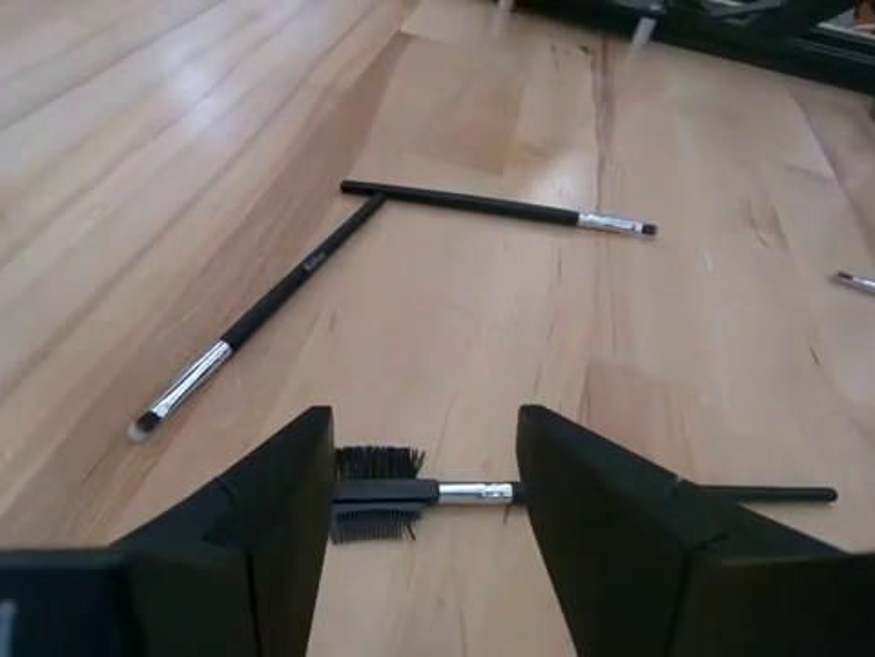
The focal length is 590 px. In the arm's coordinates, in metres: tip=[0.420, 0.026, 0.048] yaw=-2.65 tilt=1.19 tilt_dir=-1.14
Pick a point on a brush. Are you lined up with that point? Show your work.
Brush: pixel (447, 491)
Where the gripper would land if it went straight down: (383, 572)
Offset right in the picture ≈ 0.017 m
Offset up in the picture ≈ 0.021 m
Picture right, in the arm's axes = (cos(yaw), sin(yaw)) = (cos(-2.65), sin(-2.65)) = (-0.882, -0.472)
Picture up, in the arm's axes = (-sin(yaw), cos(yaw)) = (0.472, -0.882)
Move = offset right × picture right + offset up × picture up = 0.017 × (-0.882, -0.472) + 0.021 × (0.472, -0.882) = (-0.005, -0.027) m
Target = tip + move = (0.420, 0.026) + (-0.005, -0.027) = (0.415, -0.001) m
Distance to move = √((-0.005)² + (-0.027)²) = 0.027 m
Lined up (within 0.02 m)? 0.027 ≥ 0.02, so no
